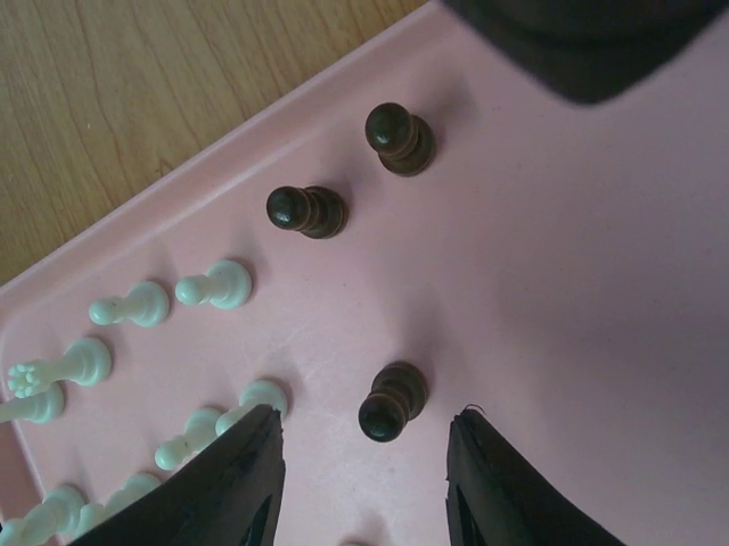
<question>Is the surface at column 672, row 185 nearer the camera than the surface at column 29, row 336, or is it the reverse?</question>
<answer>The surface at column 672, row 185.</answer>
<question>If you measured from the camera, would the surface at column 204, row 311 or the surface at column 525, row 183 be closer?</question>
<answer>The surface at column 525, row 183.</answer>
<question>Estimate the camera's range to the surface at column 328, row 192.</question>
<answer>127 mm.</answer>
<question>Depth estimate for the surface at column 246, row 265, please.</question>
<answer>143 mm.</answer>
